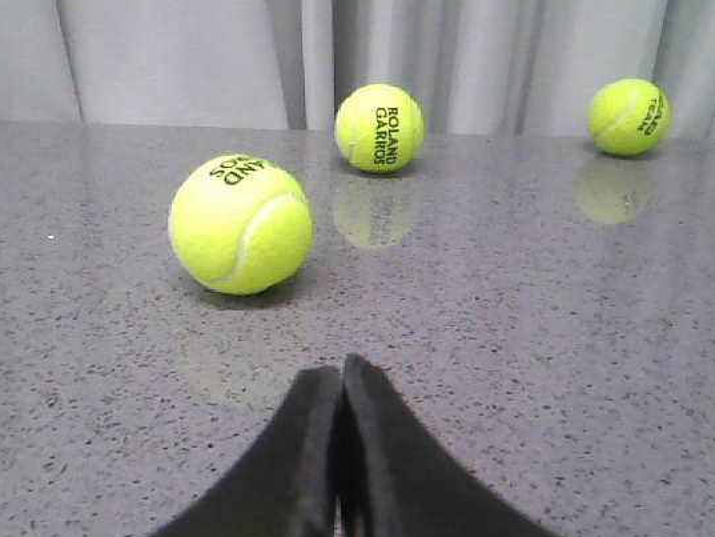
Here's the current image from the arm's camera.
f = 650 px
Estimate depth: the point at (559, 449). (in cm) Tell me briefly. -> From where the picture was taken, the point at (559, 449) is about 23.5 cm away.
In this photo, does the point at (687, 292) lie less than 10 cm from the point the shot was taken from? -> no
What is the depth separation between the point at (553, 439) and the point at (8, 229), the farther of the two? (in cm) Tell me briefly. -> The point at (8, 229) sits deeper in the scene than the point at (553, 439), by 15.4 cm.
